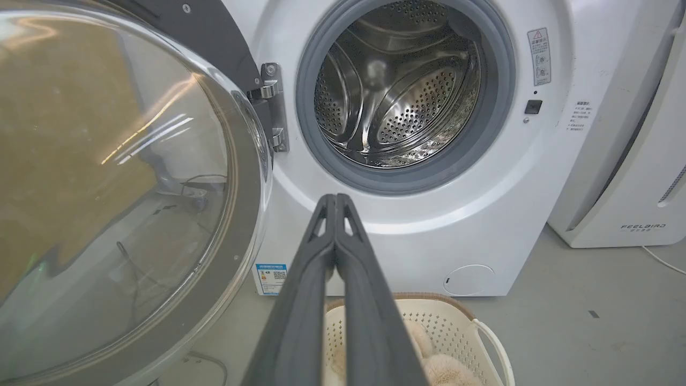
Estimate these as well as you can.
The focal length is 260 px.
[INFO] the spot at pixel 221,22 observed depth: 10.7 in.
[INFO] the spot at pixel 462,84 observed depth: 27.0 in.
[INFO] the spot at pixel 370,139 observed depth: 32.8 in.
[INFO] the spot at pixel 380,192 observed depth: 19.5 in.
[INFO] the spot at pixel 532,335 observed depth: 22.2 in.
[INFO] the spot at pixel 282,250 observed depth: 21.7 in.
